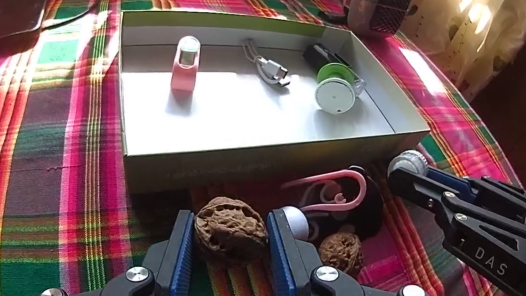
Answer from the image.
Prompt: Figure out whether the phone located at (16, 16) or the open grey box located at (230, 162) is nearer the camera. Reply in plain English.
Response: The open grey box is the nearer one.

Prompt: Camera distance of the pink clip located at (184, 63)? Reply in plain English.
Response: The pink clip located at (184, 63) sits about 213 millimeters away.

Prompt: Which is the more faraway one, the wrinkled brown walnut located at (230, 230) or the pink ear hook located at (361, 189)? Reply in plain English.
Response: The pink ear hook, it's more distant.

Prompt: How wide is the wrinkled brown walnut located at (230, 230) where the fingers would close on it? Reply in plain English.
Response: Maybe 29 millimeters.

